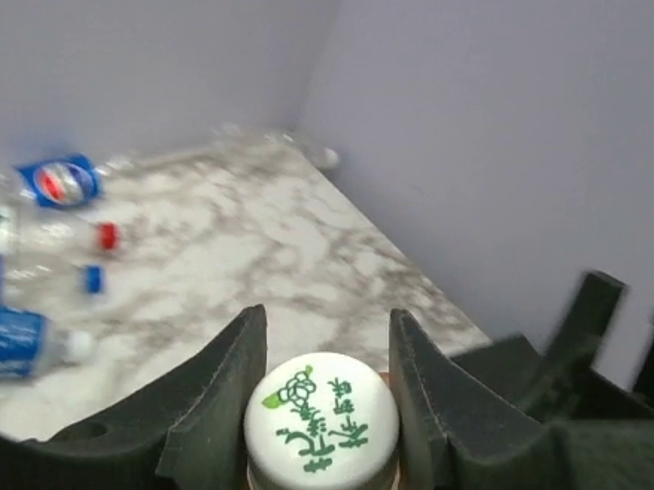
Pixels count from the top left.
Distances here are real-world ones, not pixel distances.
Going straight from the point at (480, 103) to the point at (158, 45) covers 0.42 metres.
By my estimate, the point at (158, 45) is 0.70 metres from the camera.
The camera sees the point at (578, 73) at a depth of 0.68 metres.
